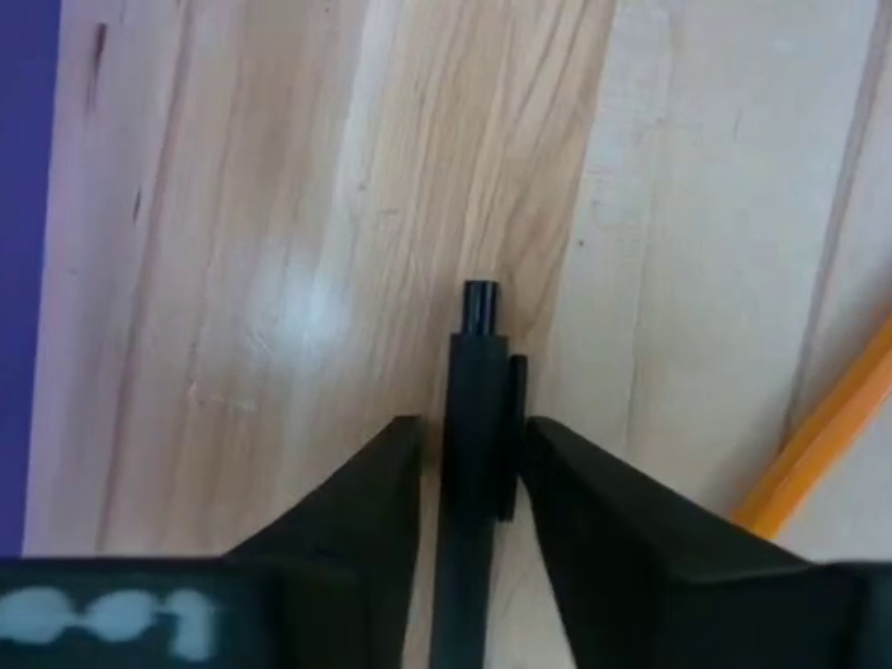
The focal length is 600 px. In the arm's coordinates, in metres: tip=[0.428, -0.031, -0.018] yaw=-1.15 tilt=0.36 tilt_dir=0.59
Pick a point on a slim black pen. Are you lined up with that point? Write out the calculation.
Slim black pen: at (476, 402)
Where the gripper would land: (481, 444)
Error right in the picture ≈ -0.001 m
Error up in the picture ≈ 0.009 m
Picture right, in the arm's axes = (cos(yaw), sin(yaw)) = (cos(-1.15), sin(-1.15)) = (0.408, -0.913)
Picture up, in the arm's axes = (-sin(yaw), cos(yaw)) = (0.913, 0.408)
Move = error right × picture right + error up × picture up = -0.001 × (0.408, -0.913) + 0.009 × (0.913, 0.408) = (0.008, 0.005) m
Target = tip + move = (0.428, -0.031) + (0.008, 0.005) = (0.436, -0.026) m
Length of the move = √(0.008² + 0.005²) = 0.009 m
Lined up (within 0.02 m)? 0.009 < 0.02, so yes
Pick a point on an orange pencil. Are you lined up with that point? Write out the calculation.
Orange pencil: at (887, 363)
Where the gripper would land: (481, 444)
Error right in the picture ≈ 0.059 m
Error up in the picture ≈ 0.015 m
Picture right, in the arm's axes = (cos(yaw), sin(yaw)) = (cos(-1.15), sin(-1.15)) = (0.408, -0.913)
Picture up, in the arm's axes = (-sin(yaw), cos(yaw)) = (0.913, 0.408)
Move = error right × picture right + error up × picture up = 0.059 × (0.408, -0.913) + 0.015 × (0.913, 0.408) = (0.038, -0.048) m
Target = tip + move = (0.428, -0.031) + (0.038, -0.048) = (0.466, -0.079) m
Length of the move = √(0.038² + (-0.048)²) = 0.061 m
Lined up (within 0.02 m)? 0.061 ≥ 0.02, so no
